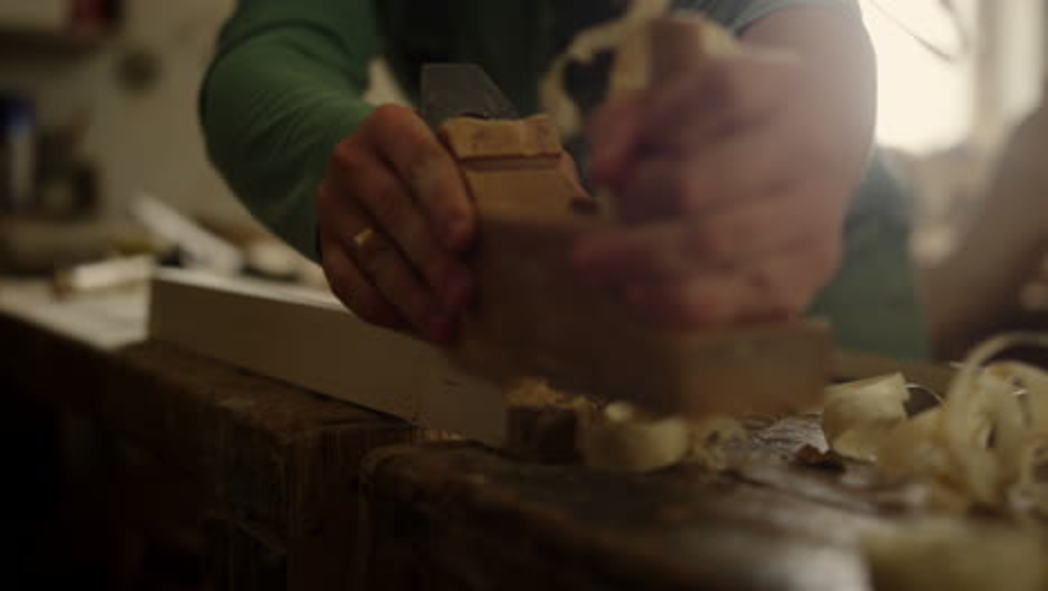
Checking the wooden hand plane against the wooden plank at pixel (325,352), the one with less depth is the wooden hand plane.
